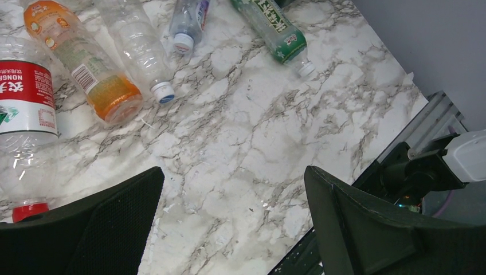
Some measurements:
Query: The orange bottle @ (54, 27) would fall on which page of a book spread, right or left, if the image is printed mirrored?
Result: right
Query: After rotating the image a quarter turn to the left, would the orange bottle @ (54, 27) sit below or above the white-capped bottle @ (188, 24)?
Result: below
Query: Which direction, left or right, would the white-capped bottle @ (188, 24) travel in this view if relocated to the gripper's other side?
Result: right
